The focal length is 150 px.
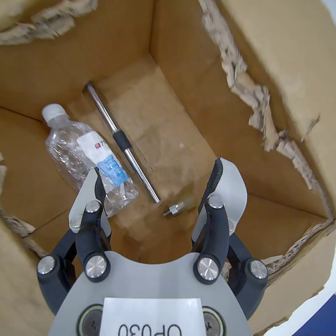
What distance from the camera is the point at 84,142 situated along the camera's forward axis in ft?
0.701

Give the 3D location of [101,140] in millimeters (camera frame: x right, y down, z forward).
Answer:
(-104, -41, 228)

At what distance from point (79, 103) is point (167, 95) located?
0.499 feet

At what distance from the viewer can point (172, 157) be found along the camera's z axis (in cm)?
28.0

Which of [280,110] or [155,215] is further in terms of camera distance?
[155,215]

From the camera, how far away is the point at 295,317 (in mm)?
348

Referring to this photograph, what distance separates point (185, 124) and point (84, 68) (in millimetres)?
178

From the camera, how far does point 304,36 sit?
4.83 inches

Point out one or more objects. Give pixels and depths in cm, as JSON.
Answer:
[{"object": "box", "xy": [249, 47], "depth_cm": 11.8}, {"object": "bottle", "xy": [87, 156], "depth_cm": 21.6}]

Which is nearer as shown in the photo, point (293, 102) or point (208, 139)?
point (293, 102)

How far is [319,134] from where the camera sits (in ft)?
0.420

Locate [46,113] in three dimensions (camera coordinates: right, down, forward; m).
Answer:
(-0.182, -0.080, 0.211)

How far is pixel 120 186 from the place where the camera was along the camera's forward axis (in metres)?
0.225

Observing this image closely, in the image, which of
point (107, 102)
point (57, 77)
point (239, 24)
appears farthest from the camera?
point (107, 102)

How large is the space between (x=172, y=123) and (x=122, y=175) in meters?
0.130

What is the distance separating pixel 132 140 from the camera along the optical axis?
0.874 ft

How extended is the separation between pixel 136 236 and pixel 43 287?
0.219 meters

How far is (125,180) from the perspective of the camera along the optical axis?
0.232 m
